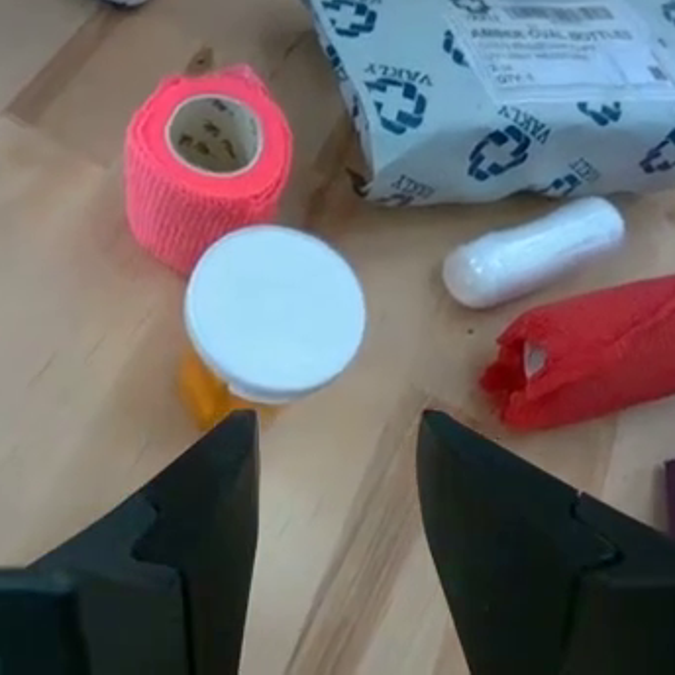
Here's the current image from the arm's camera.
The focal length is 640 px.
Query: A horizontal line sweeps down the photo from the top edge. Which of the red roll at (624, 348) or the pink tape roll at (208, 165) does it touch first?
Result: the pink tape roll
Query: From the viewpoint of someone looking back toward the camera, is the white-capped orange bottle at (273, 311) right of the red roll at (624, 348)?
Result: yes
Query: To line the small white roll at (532, 254) up vertically with the pink tape roll at (208, 165) in the picture, must the small white roll at (532, 254) slide to the left?
Result: yes
Query: Viewing this photo the right way up, on which side of the small white roll at (532, 254) does the pink tape roll at (208, 165) appear: left or right?
Result: left
Query: A gripper sweeps horizontally across the image from the left edge to the right edge. Which does it pass first, the red roll at (624, 348) or the white-capped orange bottle at (273, 311)?
Result: the white-capped orange bottle
